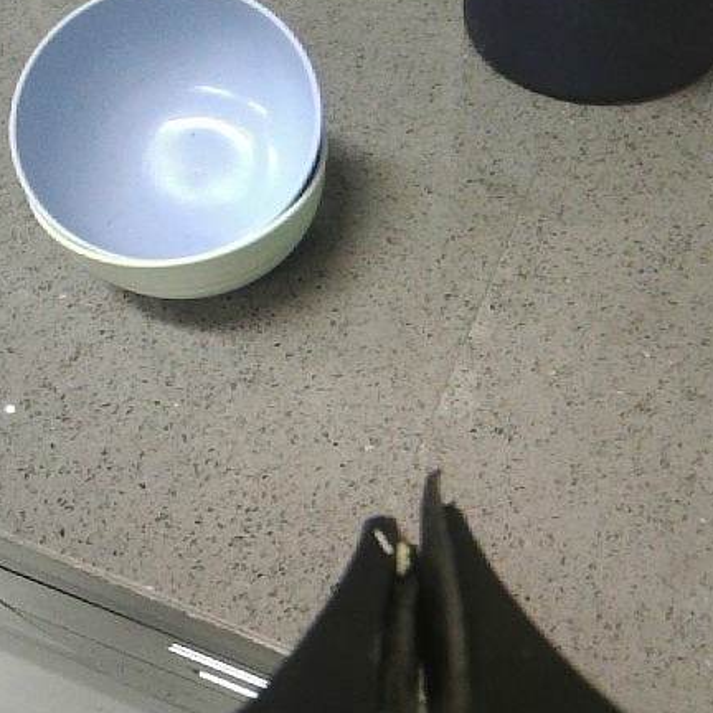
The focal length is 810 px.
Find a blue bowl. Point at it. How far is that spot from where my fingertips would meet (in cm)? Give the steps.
Where the fingertips would meet: at (421, 577), depth ≈ 11.7 cm
Blue bowl: at (165, 113), depth ≈ 39.9 cm
Ahead = object depth - fingertip depth = 39.9 - 11.7 = 28.2 cm
Right of the fingertips ≈ -11.8 cm
Down from the fingertips ≈ -14.9 cm
Straight-line distance = sqrt(ahead^2 + right^2 + down^2) = sqrt(28.2^2 + (-11.8)^2 + (-14.9)^2) = 34.0 cm
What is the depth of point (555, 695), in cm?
7.1
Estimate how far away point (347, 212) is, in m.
0.42
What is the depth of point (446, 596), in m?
0.09
